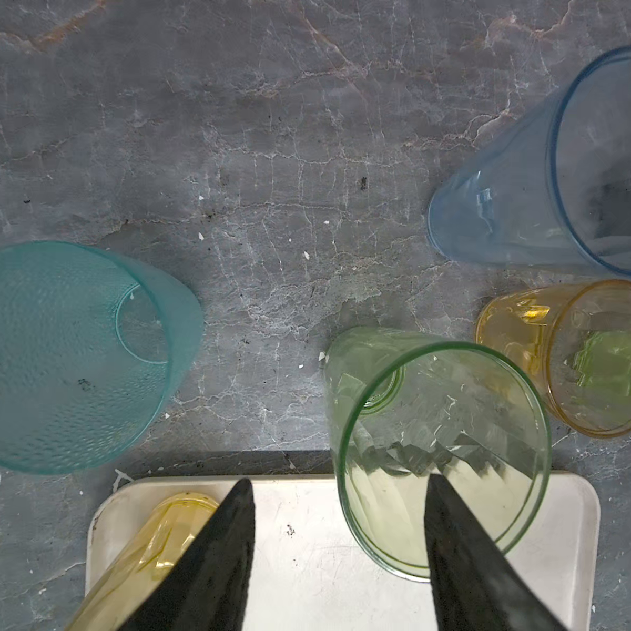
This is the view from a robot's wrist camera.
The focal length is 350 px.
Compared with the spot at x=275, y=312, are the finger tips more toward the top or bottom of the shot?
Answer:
bottom
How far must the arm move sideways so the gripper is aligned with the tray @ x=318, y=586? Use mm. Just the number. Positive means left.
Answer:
16
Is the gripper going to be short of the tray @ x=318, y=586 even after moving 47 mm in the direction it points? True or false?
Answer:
true
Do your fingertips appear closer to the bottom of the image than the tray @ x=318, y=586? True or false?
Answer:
false
